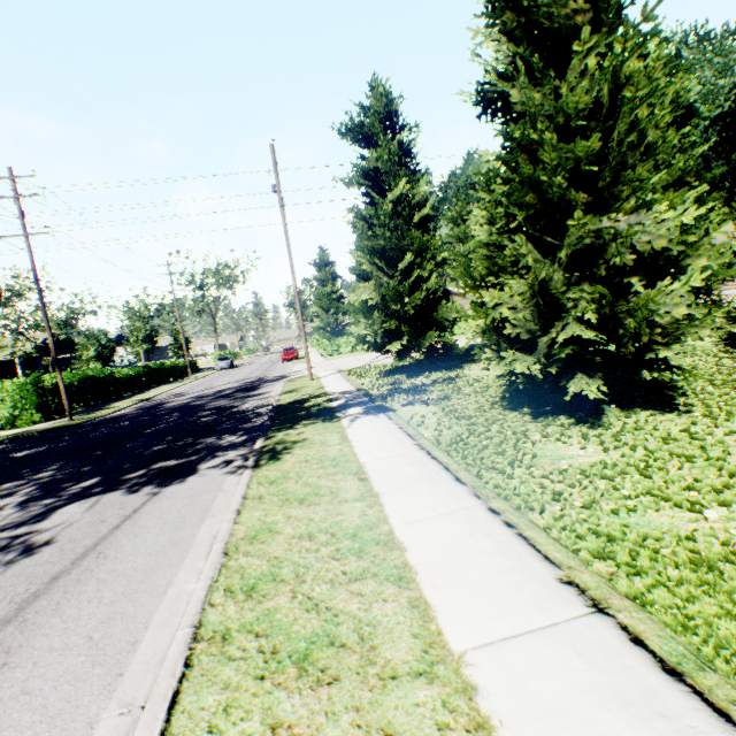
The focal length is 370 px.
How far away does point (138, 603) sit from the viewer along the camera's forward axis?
3.74m

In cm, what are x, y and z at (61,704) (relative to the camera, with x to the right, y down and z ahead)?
(-227, 249, 273)

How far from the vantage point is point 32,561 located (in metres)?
4.91

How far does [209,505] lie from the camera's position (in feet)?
19.3

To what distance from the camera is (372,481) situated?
558 cm

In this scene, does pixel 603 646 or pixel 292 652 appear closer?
pixel 603 646

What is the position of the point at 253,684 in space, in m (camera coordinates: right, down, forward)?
(-0.78, 2.17, 2.52)

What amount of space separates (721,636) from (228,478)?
265 inches

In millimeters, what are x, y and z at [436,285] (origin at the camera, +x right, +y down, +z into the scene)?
(7682, -9231, 41312)

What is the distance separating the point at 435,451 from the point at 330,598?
140 inches

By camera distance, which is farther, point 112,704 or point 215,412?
point 215,412

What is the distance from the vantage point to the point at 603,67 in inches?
220

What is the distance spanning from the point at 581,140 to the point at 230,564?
7.44 m

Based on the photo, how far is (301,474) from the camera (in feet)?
20.6

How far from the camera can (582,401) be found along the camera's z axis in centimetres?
732

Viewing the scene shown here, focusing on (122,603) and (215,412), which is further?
(215,412)

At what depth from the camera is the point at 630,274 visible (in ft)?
20.6

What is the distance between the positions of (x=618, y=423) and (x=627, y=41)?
230 inches

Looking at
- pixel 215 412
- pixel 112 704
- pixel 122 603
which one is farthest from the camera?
pixel 215 412

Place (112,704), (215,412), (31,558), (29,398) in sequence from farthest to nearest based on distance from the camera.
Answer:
(29,398) > (215,412) > (31,558) > (112,704)

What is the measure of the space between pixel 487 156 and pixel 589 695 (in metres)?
8.06

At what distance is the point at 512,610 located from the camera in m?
2.82

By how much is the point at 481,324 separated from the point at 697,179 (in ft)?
49.2
